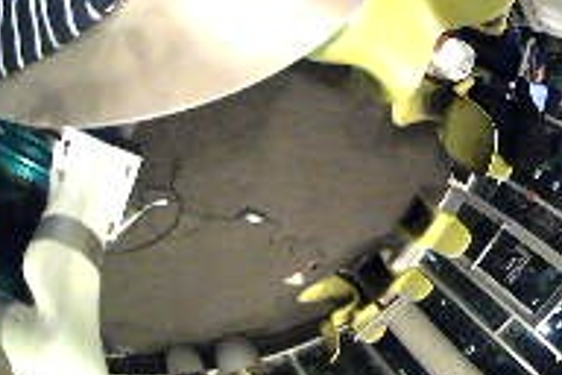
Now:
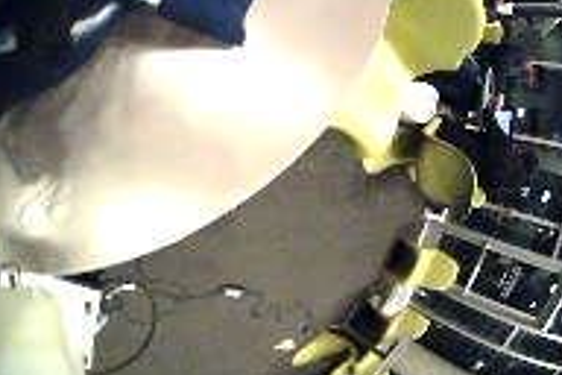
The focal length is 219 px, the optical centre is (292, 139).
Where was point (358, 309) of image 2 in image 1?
[369, 259]
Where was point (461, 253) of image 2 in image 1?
[476, 225]
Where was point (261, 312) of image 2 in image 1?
[276, 240]
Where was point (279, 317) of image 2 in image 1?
[293, 251]
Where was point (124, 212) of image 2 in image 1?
[174, 75]
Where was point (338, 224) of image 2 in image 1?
[359, 169]
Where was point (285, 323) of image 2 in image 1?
[297, 258]
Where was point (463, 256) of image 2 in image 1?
[478, 229]
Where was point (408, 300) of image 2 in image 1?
[417, 261]
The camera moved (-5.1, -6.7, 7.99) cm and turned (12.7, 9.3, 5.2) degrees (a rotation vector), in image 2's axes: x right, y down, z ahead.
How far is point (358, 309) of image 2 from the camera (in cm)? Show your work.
In image 1: (369, 259)
Lens distortion: too large to triangulate
Depth ~ 218.3 cm
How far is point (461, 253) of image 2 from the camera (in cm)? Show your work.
In image 1: (476, 225)
Lens distortion: too large to triangulate
Depth ~ 344.9 cm
